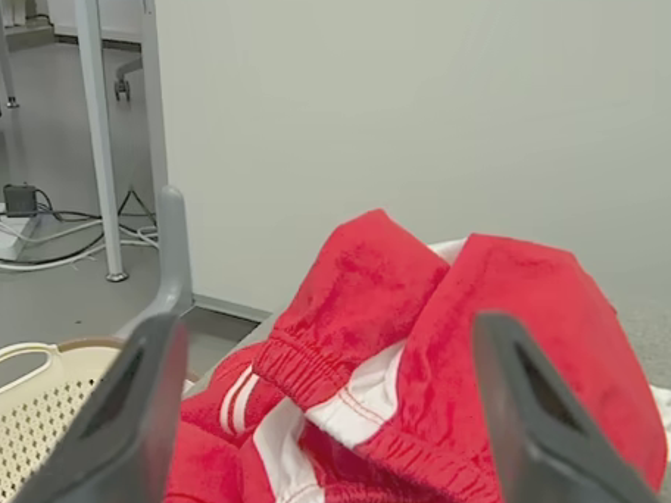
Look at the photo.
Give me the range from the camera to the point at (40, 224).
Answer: ~159.4 centimetres.
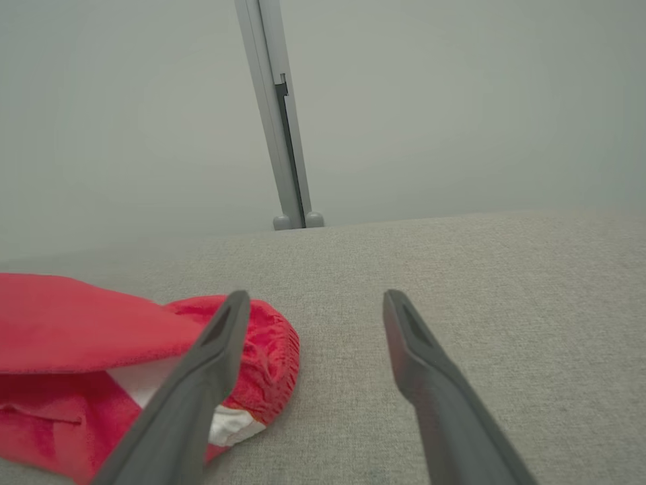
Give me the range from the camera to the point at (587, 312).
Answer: ~22.5 centimetres.
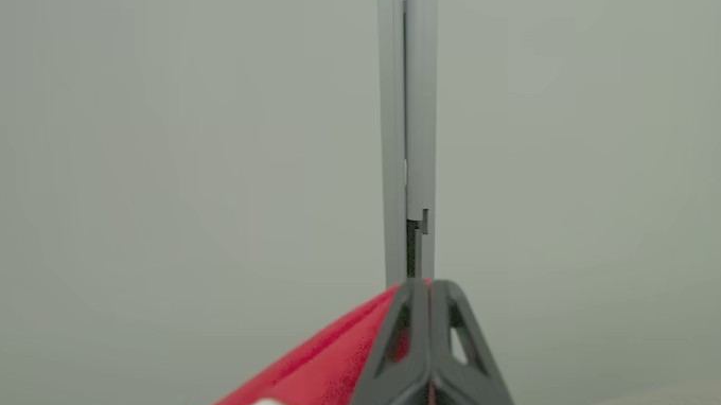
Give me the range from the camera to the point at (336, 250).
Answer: ~67.3 centimetres.
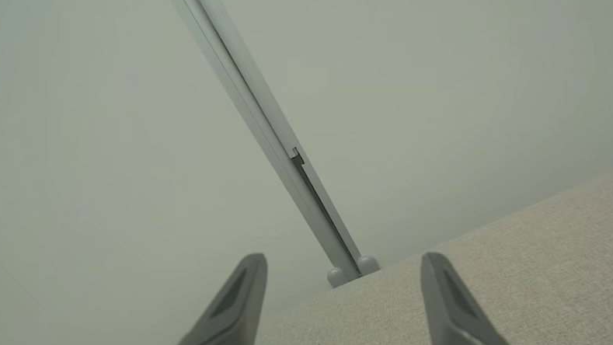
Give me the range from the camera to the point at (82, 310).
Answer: ~90.2 centimetres.
